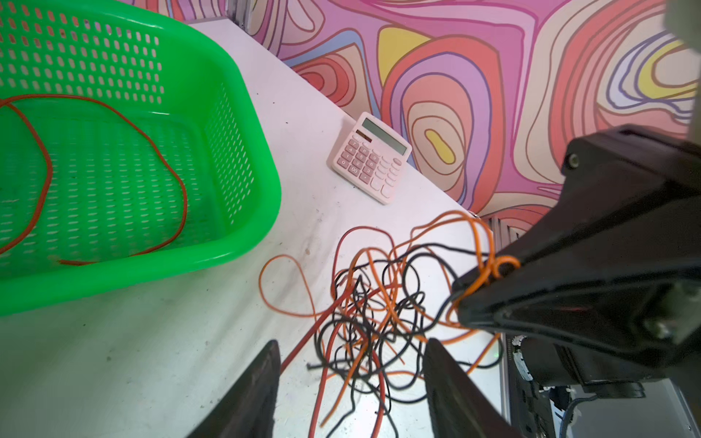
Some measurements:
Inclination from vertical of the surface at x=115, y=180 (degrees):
88
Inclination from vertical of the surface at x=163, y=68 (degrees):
12
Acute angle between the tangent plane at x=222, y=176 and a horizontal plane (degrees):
76
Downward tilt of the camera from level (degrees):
46
